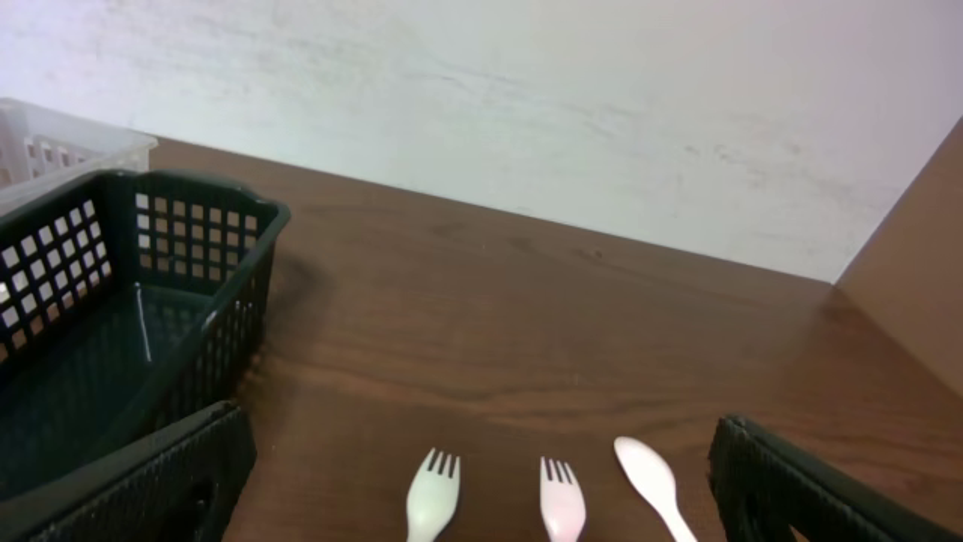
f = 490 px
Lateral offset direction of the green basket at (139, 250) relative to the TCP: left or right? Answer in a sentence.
I'd say left.
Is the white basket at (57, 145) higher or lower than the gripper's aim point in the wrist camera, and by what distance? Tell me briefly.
Estimate: 0.2 inches up.
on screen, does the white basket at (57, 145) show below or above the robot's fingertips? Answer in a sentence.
The white basket at (57, 145) appears above the robot's fingertips in the picture.
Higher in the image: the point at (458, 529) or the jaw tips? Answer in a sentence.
The jaw tips are higher in the image.
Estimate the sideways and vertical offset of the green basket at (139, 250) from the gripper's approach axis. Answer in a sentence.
Go 9.4 inches to the left and 2.3 inches down.
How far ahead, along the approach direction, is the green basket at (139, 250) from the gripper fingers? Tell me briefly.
Around 9.5 inches to go.
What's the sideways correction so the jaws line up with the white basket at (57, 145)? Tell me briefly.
Around 12.3 inches to the left.
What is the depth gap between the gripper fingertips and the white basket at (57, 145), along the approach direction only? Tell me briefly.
Around 11.4 inches forward.
